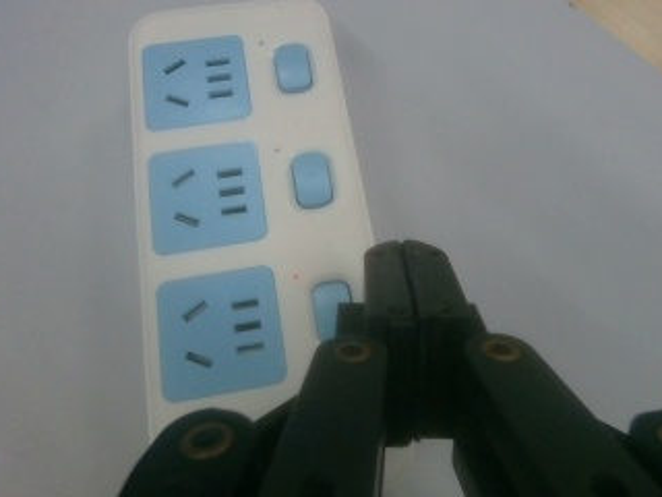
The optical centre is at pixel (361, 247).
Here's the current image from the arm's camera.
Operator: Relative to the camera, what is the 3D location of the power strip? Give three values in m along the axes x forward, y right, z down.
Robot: [0.137, -0.033, -0.005]
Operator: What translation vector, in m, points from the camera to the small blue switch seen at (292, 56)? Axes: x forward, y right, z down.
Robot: [0.153, -0.023, -0.065]
